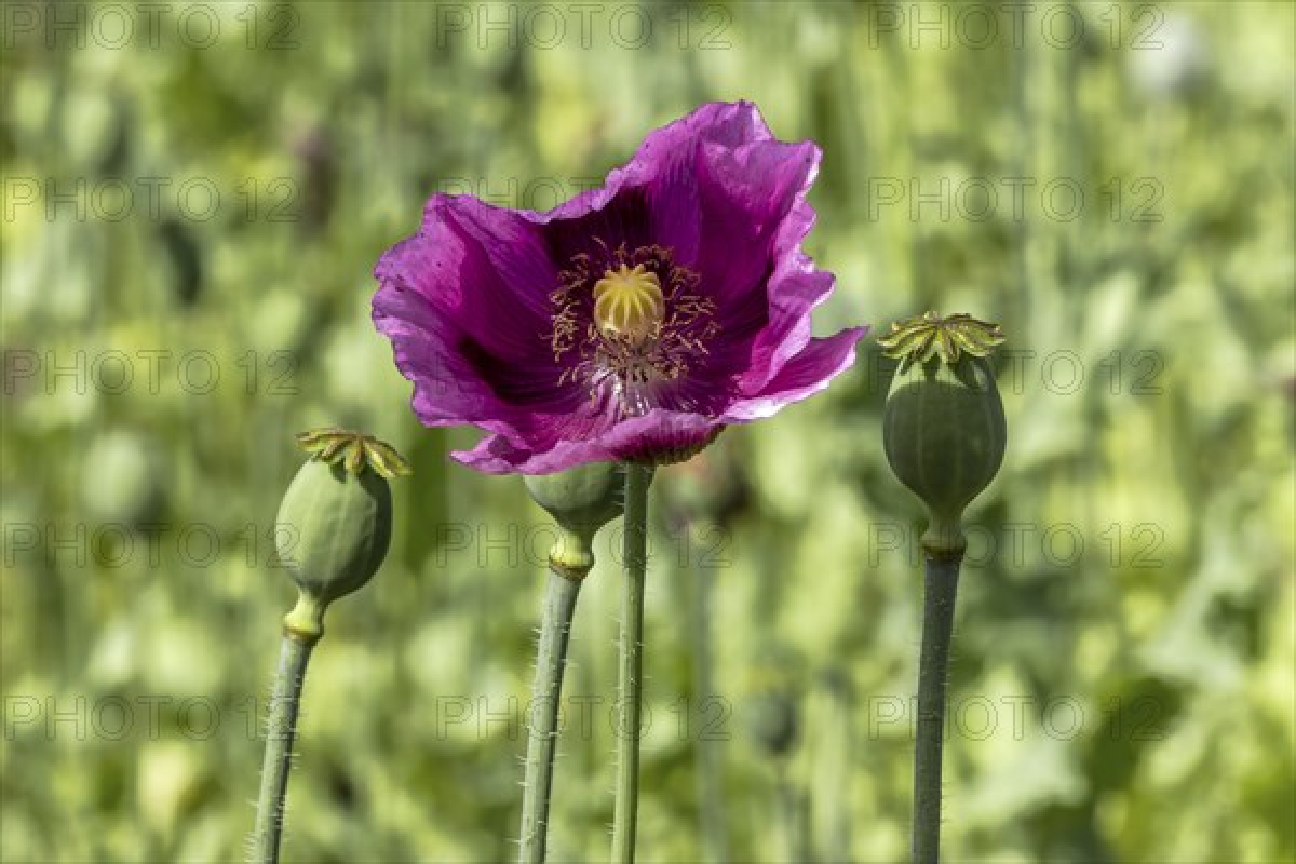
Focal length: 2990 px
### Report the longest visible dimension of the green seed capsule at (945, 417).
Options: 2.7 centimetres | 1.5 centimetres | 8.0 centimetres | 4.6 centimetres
4.6 centimetres

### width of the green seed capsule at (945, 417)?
2.3 centimetres.

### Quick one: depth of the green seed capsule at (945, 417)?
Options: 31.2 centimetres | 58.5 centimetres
58.5 centimetres

